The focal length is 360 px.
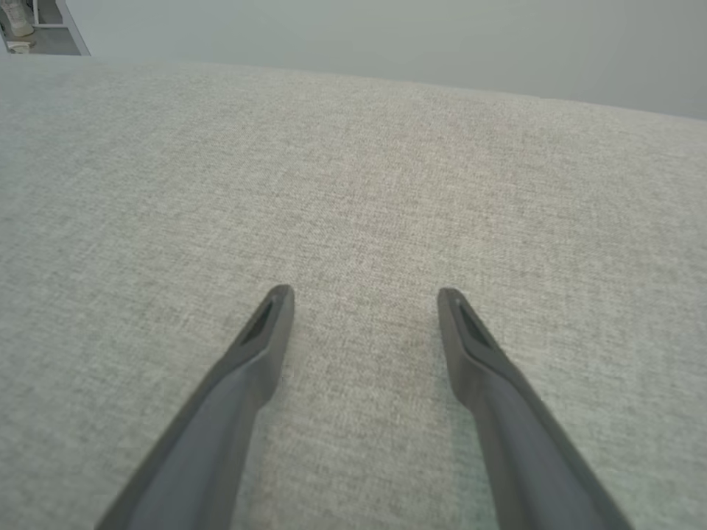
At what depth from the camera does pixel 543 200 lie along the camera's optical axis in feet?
0.494

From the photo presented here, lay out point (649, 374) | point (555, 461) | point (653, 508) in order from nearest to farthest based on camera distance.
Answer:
point (555, 461)
point (653, 508)
point (649, 374)

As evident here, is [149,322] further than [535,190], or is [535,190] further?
[535,190]

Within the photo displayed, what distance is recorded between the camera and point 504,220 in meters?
0.142

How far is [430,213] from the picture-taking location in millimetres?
145

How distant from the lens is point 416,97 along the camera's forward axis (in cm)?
23.6

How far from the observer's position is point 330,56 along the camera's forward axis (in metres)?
0.482

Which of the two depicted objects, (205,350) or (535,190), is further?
(535,190)

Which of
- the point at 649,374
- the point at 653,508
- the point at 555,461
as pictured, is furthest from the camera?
the point at 649,374

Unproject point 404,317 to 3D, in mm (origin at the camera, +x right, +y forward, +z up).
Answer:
(16, 112, -16)

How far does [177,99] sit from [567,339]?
0.250 m

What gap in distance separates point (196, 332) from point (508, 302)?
9.7 centimetres

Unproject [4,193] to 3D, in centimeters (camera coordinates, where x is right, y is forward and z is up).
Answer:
(-16.2, 16.1, 3.3)

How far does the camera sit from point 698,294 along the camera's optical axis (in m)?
0.117

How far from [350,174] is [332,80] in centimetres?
13.7

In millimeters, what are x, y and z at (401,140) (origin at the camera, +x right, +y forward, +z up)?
(25, 186, 64)

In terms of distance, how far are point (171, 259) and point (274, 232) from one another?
0.123ft

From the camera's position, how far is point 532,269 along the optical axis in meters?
0.124

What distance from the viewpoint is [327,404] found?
0.310ft

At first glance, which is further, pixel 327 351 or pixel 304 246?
pixel 304 246

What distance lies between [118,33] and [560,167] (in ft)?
2.424

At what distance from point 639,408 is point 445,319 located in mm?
56

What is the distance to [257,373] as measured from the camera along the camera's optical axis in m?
0.080
